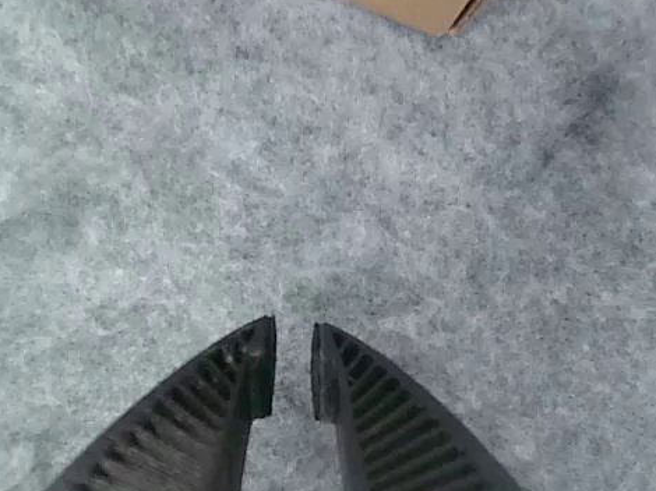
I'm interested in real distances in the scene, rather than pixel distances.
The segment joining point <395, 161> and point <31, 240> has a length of 8.2 cm.
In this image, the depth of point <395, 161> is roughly 14.8 cm.
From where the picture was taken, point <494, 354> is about 14.7 cm away.
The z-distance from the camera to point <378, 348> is 14.5 cm.
